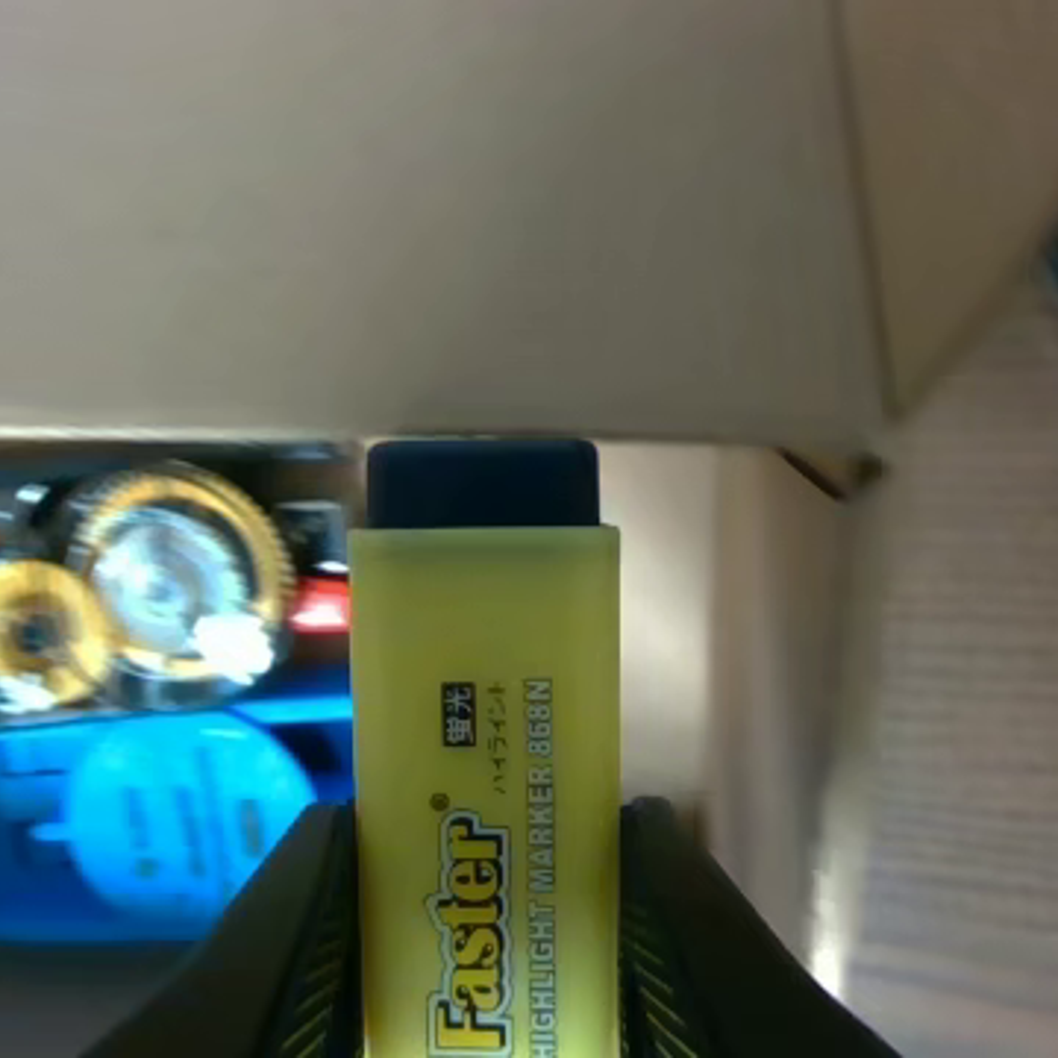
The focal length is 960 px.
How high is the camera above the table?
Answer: approximately 19.4 centimeters
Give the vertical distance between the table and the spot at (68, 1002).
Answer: approximately 2.2 centimeters
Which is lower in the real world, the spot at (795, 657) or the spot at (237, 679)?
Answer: the spot at (795, 657)
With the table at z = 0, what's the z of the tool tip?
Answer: approximately 10.9 centimeters
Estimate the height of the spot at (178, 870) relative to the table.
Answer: approximately 3.0 centimeters
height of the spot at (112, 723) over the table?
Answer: approximately 2.6 centimeters
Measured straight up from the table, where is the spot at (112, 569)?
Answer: approximately 3.6 centimeters
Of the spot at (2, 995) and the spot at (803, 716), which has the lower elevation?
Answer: the spot at (803, 716)
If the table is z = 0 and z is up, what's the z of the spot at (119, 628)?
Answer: approximately 3.6 centimeters
